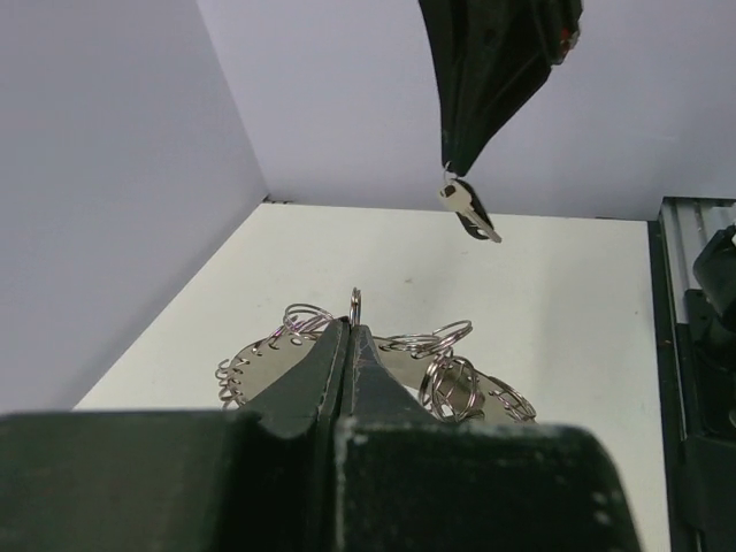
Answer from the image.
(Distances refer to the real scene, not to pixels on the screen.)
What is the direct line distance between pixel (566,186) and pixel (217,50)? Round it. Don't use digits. sixty-four centimetres
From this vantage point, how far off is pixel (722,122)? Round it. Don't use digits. fifty-nine centimetres
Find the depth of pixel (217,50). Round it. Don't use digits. seventy-nine centimetres
